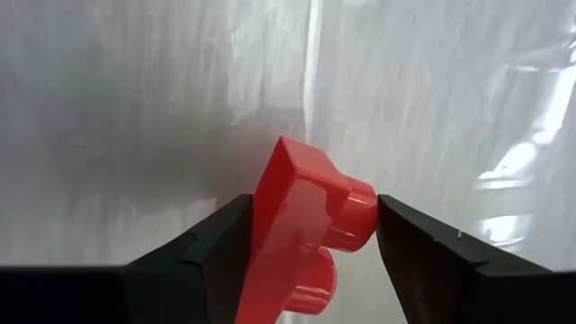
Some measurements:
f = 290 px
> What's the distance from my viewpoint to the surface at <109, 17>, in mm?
95
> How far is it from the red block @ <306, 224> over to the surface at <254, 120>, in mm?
52
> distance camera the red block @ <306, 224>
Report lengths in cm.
8.8
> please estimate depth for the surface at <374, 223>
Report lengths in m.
0.098
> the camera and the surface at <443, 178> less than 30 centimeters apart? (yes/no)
Yes
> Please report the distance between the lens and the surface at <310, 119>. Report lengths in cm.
12.9
